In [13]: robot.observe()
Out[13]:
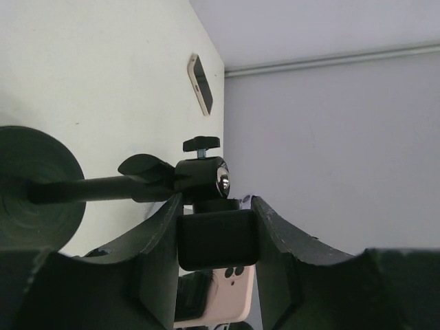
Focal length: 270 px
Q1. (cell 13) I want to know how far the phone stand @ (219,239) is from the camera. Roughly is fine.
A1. I'd estimate 119 mm.

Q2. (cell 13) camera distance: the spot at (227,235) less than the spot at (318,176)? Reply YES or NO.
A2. YES

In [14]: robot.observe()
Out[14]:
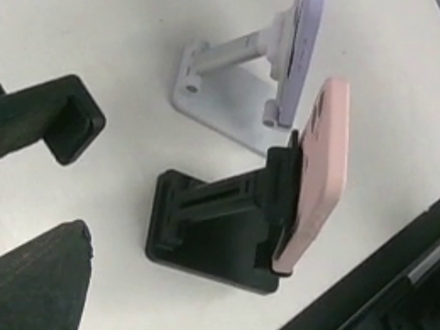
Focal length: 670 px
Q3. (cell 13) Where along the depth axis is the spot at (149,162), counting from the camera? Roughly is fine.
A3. It's 149 mm away.

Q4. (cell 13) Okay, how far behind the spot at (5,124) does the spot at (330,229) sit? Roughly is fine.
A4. Roughly 582 mm.

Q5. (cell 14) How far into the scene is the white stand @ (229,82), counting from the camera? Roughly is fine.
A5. Its depth is about 555 mm.

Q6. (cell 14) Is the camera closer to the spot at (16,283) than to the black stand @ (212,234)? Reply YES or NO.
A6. YES

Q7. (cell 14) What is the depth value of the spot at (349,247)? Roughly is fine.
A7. Maybe 587 mm.

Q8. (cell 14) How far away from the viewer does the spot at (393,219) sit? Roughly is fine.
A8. Roughly 633 mm from the viewpoint.

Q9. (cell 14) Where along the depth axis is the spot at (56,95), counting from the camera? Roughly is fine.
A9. About 248 mm from the camera.

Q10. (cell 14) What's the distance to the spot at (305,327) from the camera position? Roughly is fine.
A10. About 534 mm from the camera.

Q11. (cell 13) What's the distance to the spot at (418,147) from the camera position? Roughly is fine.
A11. 772 mm, roughly.

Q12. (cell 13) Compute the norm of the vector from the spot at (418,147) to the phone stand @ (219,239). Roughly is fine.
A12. Close to 872 mm.

